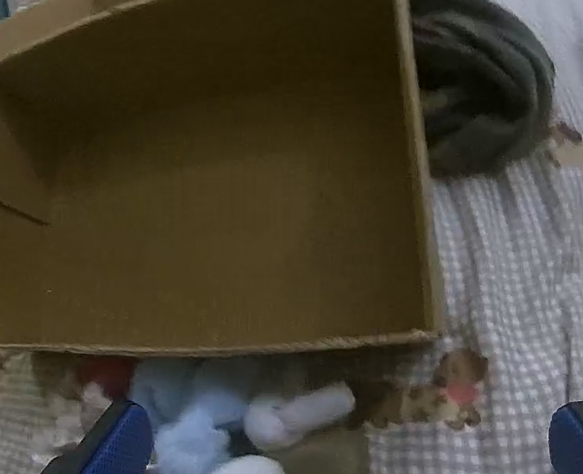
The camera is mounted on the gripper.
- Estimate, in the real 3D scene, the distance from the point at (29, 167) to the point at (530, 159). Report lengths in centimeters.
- Around 36.2 cm, point to point.
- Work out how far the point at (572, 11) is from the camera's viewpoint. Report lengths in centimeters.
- Roughly 35.6 cm from the viewpoint.
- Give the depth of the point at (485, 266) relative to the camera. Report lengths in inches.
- The camera is 9.8 in from the point at (485, 266).
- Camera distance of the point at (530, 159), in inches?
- I'd estimate 11.3 in.
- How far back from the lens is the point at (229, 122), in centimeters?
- 32.3 cm, roughly.
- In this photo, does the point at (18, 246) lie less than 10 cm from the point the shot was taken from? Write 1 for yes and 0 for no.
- 0
